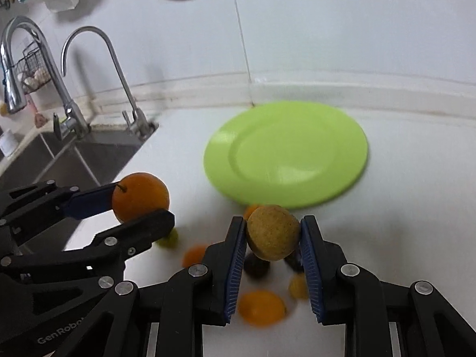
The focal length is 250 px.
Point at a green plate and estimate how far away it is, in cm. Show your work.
Pixel: (286, 154)
Edges: (205, 148), (366, 160)
Apparent span = √((366 - 205)² + (160 - 148)²) = 161 px
Physical span ≈ 21.3 cm
Depth = focal length × physical span / apparent span = 250 × 21.3 / 161 = 33.1 cm
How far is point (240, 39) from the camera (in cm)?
39.0
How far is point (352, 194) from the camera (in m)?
0.270
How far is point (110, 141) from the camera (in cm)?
48.1
